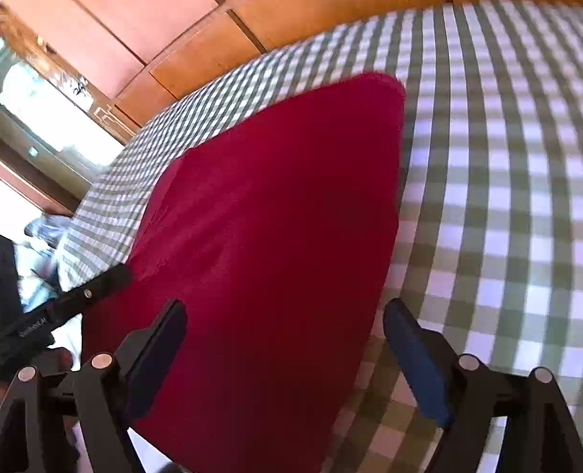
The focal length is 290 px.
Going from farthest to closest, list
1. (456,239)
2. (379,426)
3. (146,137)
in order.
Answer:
(146,137) > (456,239) > (379,426)

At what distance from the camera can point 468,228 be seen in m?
0.146

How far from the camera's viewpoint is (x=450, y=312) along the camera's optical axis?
0.434 ft

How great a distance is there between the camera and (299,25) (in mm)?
448

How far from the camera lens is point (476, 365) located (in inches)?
2.64

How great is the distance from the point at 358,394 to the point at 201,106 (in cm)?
56.1

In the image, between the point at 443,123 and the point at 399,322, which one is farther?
the point at 443,123

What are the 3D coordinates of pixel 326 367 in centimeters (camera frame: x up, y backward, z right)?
(-6.7, -13.9, 1.9)

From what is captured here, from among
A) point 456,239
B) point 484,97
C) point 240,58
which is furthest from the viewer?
point 240,58

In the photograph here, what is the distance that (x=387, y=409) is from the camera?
12.3 cm

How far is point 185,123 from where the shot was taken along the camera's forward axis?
54.0 cm

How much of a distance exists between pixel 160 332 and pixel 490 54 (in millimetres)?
332

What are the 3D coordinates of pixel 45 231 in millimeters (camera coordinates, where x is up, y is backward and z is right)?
(13, -1559, -1770)

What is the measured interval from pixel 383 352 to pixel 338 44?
38.8 centimetres

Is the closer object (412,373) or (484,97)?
(412,373)

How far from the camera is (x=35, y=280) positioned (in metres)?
1.233

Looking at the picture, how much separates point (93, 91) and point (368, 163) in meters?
1.915

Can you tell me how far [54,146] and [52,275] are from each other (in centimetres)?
231.1

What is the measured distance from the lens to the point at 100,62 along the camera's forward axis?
71.3cm

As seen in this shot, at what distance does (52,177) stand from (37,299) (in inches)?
102.94

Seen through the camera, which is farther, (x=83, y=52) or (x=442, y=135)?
(x=83, y=52)

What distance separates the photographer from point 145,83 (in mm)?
765

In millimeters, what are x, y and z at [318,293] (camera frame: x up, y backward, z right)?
(-31, -154, 15)
